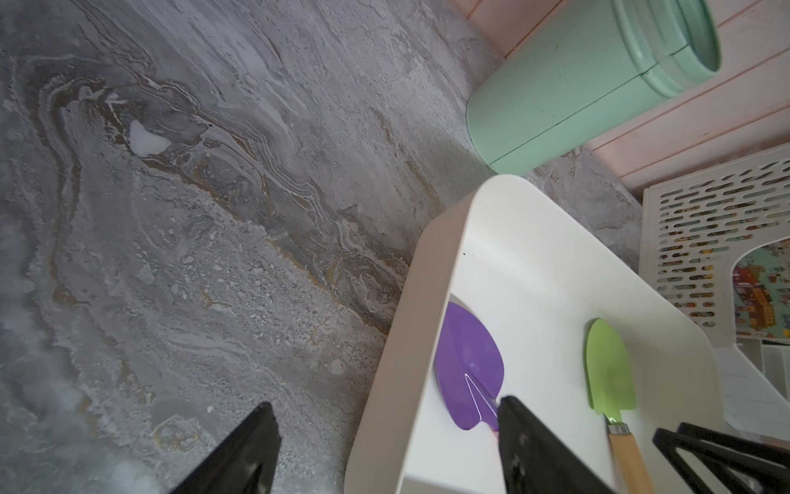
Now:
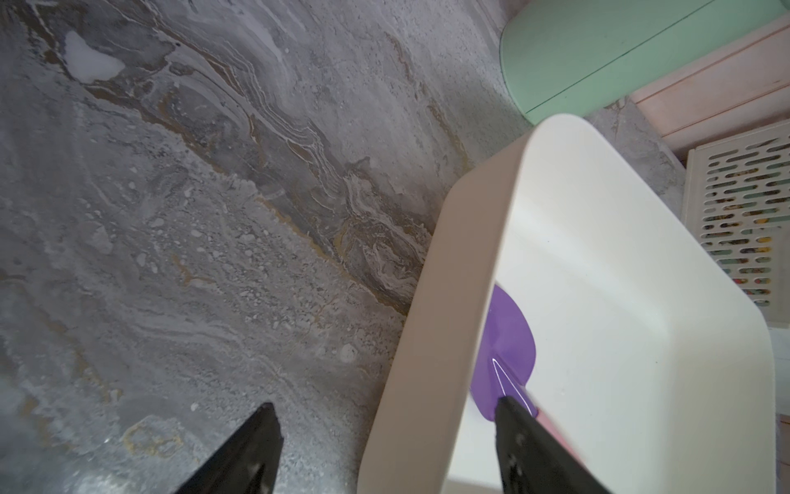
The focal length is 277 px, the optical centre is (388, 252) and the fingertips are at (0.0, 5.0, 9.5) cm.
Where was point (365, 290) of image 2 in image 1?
[352, 313]
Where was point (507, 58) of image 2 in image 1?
[472, 120]
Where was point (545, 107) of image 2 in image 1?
[504, 160]
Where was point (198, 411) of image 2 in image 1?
[213, 413]
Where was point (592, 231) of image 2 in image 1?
[545, 262]
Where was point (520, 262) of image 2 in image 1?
[487, 289]
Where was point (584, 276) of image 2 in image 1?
[546, 301]
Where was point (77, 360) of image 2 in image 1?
[123, 368]
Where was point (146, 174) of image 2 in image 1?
[182, 222]
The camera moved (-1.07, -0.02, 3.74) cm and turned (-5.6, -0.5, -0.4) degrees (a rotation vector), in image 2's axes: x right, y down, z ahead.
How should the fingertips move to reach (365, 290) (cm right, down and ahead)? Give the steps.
Match in image 1: (352, 313)
Lens distortion: small
With the camera's turn undone = (352, 313) rotated by (5.6, 0.5, 0.4) degrees = (355, 285)
Parallax in x = 355 − 365 = -10 px
Pixels from centre = 355 − 388 = -33 px
Depth = (focal length × move right − pixels from centre × move ahead) / parallax = (277 × (-1.07) − (-33) × 3.74) / (-10) = (-296.39 − (-123.42)) / (-10) = -172.97 / (-10) = 17.3 cm
Right of the camera ≈ -1.5 cm
Down from the camera ≈ 2.2 cm
From the fingertips = (right, down, depth) − fingertips = (-1.5, 2.2, 17.3) − (0.0, 5.0, 9.5) = (-1.5, -2.8, 7.8) cm
Between the fingers? no
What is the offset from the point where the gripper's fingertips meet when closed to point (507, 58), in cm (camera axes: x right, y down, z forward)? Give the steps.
Match in image 1: (472, 120)
Lens distortion: small
With the camera's turn undone = (472, 120) rotated by (5.6, 0.5, 0.4) degrees = (480, 85)
Parallax in x = 480 − 507 = -27 px
Pixels from centre = 480 − 388 = 92 px
Depth = (focal length × move right − pixels from centre × move ahead) / parallax = (277 × (-1.07) − 92 × 3.74) / (-27) = (-296.39 − 344.08) / (-27) = -640.47 / (-27) = 23.7 cm
Right of the camera ≈ 10.2 cm
Down from the camera ≈ -15.6 cm
From the fingertips = (right, down, depth) − fingertips = (10.2, -15.6, 23.7) − (0.0, 5.0, 9.5) = (10.2, -20.6, 14.2) cm
Between the fingers? no
